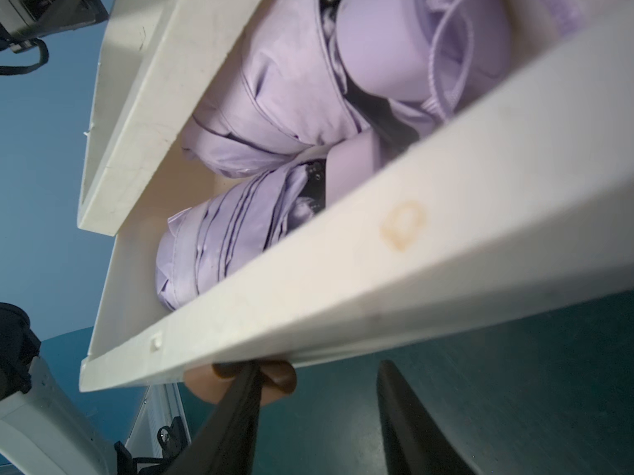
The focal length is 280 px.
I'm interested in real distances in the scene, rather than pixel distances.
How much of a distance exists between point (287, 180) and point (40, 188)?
25.37 inches

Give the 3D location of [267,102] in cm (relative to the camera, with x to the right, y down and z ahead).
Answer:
(-1.8, -4.6, 9.9)

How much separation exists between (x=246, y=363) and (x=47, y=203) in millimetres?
658

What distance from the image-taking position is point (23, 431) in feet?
0.974

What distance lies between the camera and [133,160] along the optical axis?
0.125 meters

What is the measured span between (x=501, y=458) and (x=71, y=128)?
0.744 meters

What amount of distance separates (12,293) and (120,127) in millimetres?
663

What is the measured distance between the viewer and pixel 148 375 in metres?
0.107

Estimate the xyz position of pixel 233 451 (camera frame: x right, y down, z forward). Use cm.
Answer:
(-2.2, 5.2, 7.4)

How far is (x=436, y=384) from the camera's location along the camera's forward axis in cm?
23.6

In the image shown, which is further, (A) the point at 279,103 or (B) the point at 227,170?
(B) the point at 227,170

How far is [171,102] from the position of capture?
9.9 centimetres

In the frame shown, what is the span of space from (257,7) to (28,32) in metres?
0.173

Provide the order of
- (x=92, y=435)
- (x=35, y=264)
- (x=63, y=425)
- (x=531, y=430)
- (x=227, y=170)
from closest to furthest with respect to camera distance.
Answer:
(x=227, y=170) → (x=531, y=430) → (x=63, y=425) → (x=92, y=435) → (x=35, y=264)

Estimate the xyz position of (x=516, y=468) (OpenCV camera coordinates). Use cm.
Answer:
(12.9, 13.9, 19.1)

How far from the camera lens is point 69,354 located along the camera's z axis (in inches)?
23.93

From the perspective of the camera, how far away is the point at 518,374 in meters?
0.200

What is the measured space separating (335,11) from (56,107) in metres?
0.655

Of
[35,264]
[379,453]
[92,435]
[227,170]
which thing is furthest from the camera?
[35,264]

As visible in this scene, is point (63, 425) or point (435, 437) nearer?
point (435, 437)

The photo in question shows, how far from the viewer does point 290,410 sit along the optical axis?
1.134ft

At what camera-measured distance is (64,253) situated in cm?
55.5

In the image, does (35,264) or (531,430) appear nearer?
(531,430)
